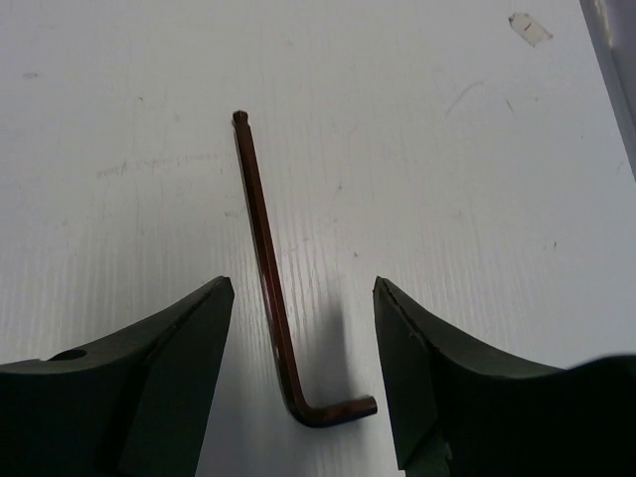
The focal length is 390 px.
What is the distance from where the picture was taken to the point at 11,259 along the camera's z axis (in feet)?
0.549

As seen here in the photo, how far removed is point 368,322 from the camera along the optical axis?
19.2 cm

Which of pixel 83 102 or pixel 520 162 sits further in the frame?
pixel 520 162

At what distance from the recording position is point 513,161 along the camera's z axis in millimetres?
236

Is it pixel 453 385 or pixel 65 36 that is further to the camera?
pixel 65 36

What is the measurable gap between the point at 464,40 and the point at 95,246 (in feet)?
0.829

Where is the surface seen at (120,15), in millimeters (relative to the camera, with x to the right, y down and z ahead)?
(-107, -124, 208)

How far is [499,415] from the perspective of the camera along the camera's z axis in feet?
0.170

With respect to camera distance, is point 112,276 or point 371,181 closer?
point 112,276

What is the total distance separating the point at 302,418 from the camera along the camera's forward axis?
0.171m

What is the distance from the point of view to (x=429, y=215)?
21.5 cm

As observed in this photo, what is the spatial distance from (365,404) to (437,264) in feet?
0.266

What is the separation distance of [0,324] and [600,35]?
0.408 m

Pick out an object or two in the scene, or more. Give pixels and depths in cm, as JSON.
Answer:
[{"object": "lone hex key", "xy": [263, 238], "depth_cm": 18.8}]

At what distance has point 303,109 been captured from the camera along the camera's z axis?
0.709ft

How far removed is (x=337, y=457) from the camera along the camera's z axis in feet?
0.568

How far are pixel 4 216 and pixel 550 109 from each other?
0.313 m

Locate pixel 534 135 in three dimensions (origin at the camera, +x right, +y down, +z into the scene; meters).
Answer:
(0.137, -0.069, 0.245)
